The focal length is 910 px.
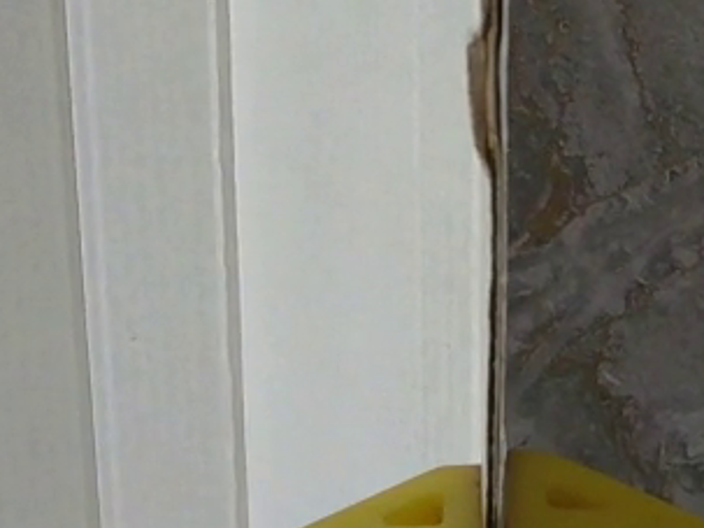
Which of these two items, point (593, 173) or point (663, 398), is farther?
point (663, 398)

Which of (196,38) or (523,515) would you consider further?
(196,38)

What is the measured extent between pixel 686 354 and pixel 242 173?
0.179 metres

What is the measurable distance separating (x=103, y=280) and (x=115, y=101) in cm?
4.5

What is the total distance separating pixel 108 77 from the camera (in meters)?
0.225

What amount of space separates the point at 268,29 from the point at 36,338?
0.099 metres

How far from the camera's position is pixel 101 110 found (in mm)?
227

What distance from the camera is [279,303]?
0.709 ft

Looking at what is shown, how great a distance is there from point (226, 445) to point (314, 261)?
0.275 feet

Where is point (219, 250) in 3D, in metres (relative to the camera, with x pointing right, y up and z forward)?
(-0.033, 0.004, 0.241)

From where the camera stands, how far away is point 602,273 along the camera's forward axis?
0.295 m

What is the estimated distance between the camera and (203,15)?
22.4 cm

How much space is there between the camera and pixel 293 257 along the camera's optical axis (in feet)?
0.662

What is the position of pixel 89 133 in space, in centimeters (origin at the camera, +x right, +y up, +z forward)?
(-6.3, 3.2, 22.8)

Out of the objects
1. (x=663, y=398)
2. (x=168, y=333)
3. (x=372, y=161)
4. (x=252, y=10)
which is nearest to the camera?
(x=372, y=161)

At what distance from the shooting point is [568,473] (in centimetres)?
8.8

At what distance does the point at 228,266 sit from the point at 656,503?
174 mm

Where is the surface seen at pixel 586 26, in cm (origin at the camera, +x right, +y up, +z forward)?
(7.3, 7.4, 27.1)

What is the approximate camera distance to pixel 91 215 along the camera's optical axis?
233 millimetres

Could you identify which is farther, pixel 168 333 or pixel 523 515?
pixel 168 333

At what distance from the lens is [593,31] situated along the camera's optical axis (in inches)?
10.73

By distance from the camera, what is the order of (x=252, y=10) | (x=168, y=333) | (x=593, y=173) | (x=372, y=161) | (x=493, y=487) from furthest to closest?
(x=593, y=173), (x=168, y=333), (x=252, y=10), (x=372, y=161), (x=493, y=487)

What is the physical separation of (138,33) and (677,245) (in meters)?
0.189
